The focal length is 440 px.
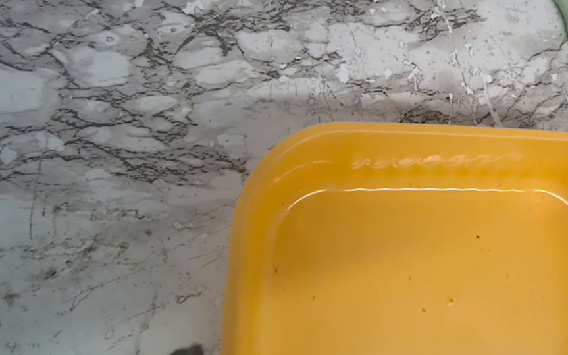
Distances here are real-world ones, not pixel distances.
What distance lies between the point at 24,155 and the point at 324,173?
0.154m

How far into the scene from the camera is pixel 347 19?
12.09 inches

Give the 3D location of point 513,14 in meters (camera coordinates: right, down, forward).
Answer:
(0.184, -0.123, 0.315)

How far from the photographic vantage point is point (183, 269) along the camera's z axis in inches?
10.53

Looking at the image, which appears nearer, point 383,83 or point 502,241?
point 502,241

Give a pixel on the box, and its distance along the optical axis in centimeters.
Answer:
(427, 247), 26.7 centimeters

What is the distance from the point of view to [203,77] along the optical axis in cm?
29.3

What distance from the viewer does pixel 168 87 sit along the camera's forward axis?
0.291m

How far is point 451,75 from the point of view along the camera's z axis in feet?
0.986

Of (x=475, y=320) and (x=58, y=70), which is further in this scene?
(x=58, y=70)

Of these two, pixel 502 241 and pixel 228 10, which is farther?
pixel 228 10

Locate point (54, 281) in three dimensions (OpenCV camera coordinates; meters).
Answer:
(-0.105, 0.045, 0.267)

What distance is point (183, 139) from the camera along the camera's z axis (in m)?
0.284

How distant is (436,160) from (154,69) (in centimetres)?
17.6

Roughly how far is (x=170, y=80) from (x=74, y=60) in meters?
0.050

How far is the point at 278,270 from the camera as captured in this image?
0.264m

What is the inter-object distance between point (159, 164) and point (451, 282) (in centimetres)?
18.1

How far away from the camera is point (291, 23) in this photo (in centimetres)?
30.4
